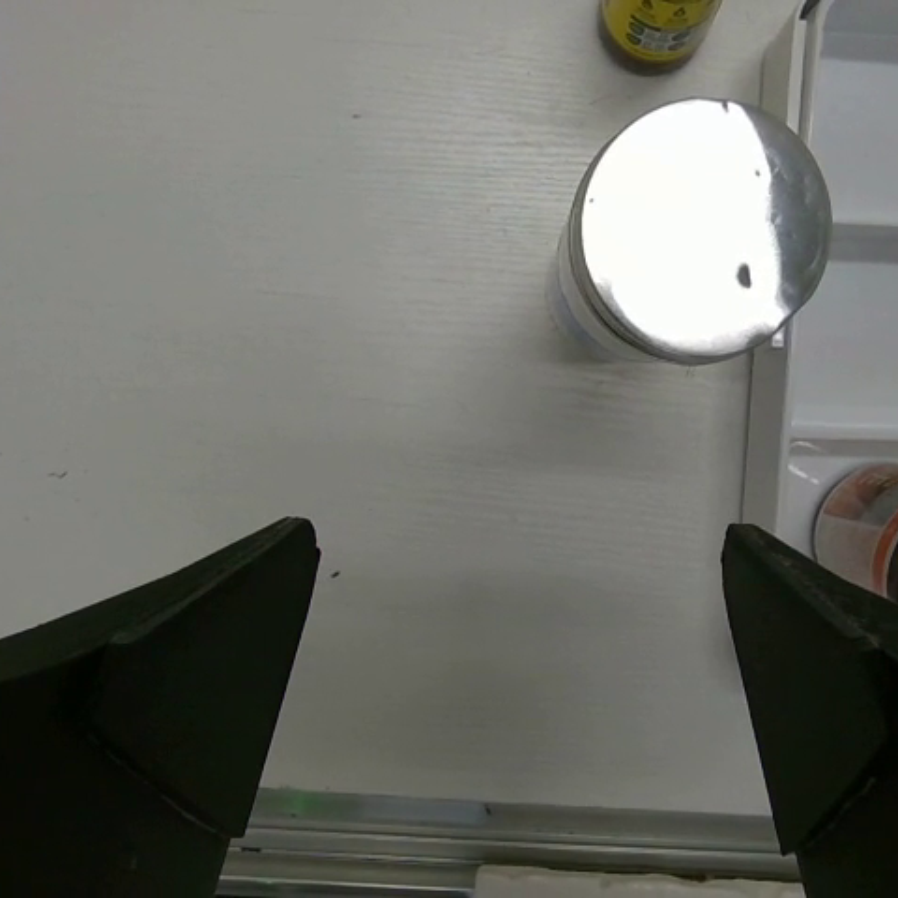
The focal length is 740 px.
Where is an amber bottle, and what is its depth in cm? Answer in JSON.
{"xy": [657, 28], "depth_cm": 25.9}
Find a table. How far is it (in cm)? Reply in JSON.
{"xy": [240, 283], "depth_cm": 30.2}
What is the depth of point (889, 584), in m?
0.247
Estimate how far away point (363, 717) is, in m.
0.327
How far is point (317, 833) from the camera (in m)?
0.334
